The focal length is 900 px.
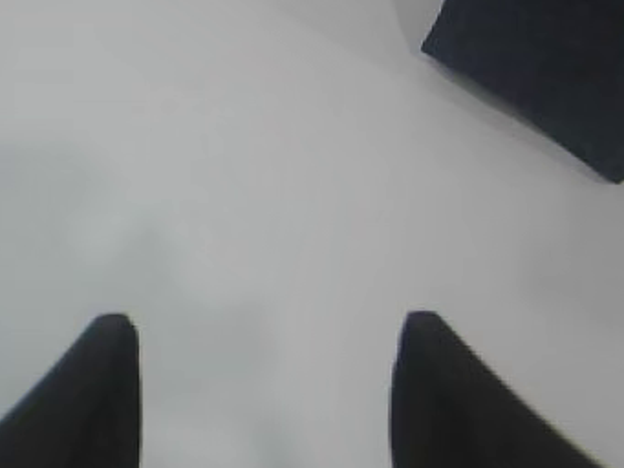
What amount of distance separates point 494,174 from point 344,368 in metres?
0.126

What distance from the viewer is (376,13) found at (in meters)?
0.495

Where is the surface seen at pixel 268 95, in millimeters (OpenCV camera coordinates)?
(-23, -71, 460)

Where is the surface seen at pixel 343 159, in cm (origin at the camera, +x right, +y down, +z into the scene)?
(1.5, -3.6, 44.2)

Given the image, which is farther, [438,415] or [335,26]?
[335,26]

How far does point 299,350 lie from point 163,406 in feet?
0.200

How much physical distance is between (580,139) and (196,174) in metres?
0.184

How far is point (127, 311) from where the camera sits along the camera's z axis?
393 mm

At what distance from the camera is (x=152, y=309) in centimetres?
39.4

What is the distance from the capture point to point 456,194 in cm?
43.5

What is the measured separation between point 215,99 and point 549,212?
173 millimetres

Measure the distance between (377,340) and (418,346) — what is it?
28.7cm

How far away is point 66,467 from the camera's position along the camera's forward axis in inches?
3.27

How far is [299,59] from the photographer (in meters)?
0.475

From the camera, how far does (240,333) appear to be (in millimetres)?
391

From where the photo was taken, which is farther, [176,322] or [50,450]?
[176,322]

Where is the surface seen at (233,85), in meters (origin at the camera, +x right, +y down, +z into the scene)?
(-0.041, -0.078, 0.463)

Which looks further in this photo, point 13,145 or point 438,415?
point 13,145

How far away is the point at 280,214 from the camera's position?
423 millimetres

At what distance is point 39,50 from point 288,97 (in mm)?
137

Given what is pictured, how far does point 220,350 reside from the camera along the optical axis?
386mm
